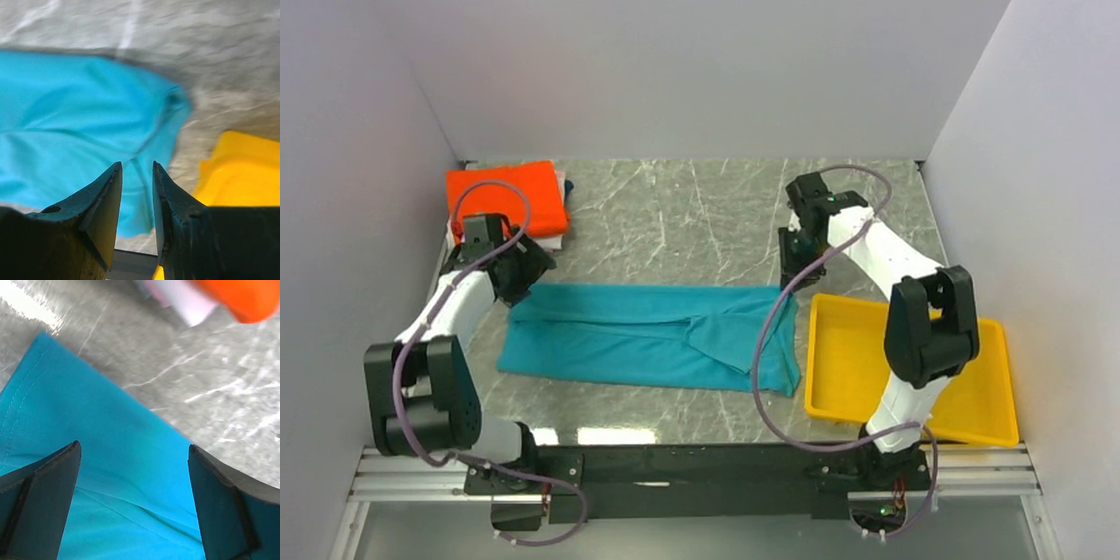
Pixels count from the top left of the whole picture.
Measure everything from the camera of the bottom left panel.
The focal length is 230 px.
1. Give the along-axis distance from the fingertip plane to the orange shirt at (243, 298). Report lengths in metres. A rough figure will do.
About 0.07m.
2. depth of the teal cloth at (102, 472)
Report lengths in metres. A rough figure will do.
About 0.23m.
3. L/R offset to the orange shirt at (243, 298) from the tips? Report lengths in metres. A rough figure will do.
Right by 0.07m.
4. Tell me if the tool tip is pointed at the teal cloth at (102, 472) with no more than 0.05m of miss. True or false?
False.
